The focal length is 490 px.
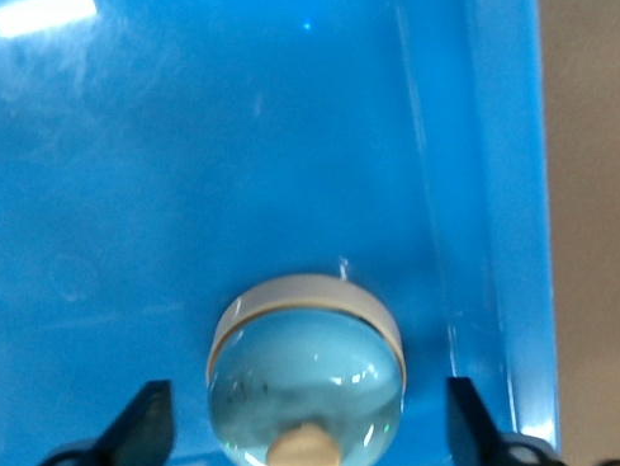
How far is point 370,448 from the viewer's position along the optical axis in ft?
0.457

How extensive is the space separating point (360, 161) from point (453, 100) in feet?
0.098

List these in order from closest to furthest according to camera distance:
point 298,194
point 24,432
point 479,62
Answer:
point 479,62
point 298,194
point 24,432

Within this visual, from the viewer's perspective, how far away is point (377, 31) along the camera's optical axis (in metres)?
0.121

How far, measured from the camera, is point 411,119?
13.1 cm

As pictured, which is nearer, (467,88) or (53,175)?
(467,88)

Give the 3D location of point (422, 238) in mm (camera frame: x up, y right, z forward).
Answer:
(-1, 34, 146)

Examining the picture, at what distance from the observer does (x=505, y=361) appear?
13.1 centimetres

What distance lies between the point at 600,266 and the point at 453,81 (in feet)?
0.265

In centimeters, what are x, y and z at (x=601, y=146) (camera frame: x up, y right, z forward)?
(2.5, 8.5, 13.6)

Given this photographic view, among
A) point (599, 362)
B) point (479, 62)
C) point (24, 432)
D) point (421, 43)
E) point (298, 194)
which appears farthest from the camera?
point (24, 432)

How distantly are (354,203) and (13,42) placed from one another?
0.326 ft

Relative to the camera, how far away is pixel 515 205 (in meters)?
0.111

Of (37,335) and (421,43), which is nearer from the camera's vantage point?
(421,43)

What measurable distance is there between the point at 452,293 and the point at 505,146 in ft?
0.198

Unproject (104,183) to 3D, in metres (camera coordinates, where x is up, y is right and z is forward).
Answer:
(0.014, -0.059, 0.144)

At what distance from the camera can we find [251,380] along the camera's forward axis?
0.135 metres

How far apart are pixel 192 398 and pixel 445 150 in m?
0.123

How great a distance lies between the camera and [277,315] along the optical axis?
143mm

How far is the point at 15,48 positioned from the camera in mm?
129

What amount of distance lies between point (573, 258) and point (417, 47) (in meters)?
0.085

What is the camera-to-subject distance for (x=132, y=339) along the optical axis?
17.0cm

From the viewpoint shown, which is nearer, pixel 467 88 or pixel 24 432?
pixel 467 88
